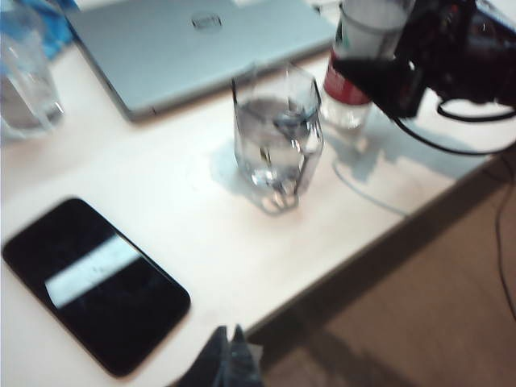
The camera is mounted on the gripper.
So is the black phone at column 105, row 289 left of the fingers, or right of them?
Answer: Going by the photo, left.
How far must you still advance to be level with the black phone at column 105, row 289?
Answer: About 0.164 metres, forward only.
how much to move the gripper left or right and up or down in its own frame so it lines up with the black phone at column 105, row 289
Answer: Shift 0.126 metres to the left and 0.139 metres down.
